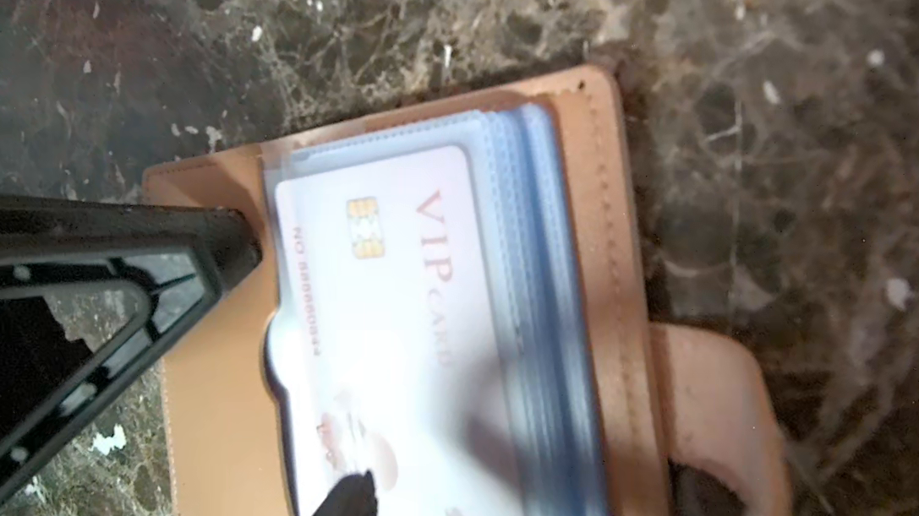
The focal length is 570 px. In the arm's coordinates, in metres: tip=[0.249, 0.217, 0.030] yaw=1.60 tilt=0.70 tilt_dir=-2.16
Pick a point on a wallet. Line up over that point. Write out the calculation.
Wallet: pixel (686, 409)
Going straight down, the gripper lands at: (528, 491)
Error right in the picture ≈ 0.023 m
Error up in the picture ≈ 0.016 m
Picture right, in the arm's axes = (cos(yaw), sin(yaw)) = (cos(1.60), sin(1.60)) = (-0.029, 1.000)
Picture up, in the arm's axes = (-sin(yaw), cos(yaw)) = (-1.000, -0.029)
Move = error right * picture right + error up * picture up = 0.023 * (-0.029, 1.000) + 0.016 * (-1.000, -0.029) = (-0.017, 0.023) m
Goal = tip + move = (0.249, 0.217) + (-0.017, 0.023) = (0.232, 0.240) m
Distance to move = sqrt((-0.017)^2 + 0.023^2) = 0.029 m
Lined up already (within 0.02 m)? 0.029 >= 0.02, so no
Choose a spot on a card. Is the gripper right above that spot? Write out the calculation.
Card: pixel (387, 366)
Going straight down, the gripper lands at: (528, 491)
Error right in the picture ≈ -0.032 m
Error up in the picture ≈ 0.014 m
Picture right, in the arm's axes = (cos(yaw), sin(yaw)) = (cos(1.60), sin(1.60)) = (-0.029, 1.000)
Picture up, in the arm's axes = (-sin(yaw), cos(yaw)) = (-1.000, -0.029)
Move = error right * picture right + error up * picture up = -0.032 * (-0.029, 1.000) + 0.014 * (-1.000, -0.029) = (-0.013, -0.032) m
Goal = tip + move = (0.249, 0.217) + (-0.013, -0.032) = (0.236, 0.185) m
Distance to move = sqrt((-0.013)^2 + (-0.032)^2) = 0.035 m
Lined up (within 0.02 m)? 0.035 >= 0.02, so no
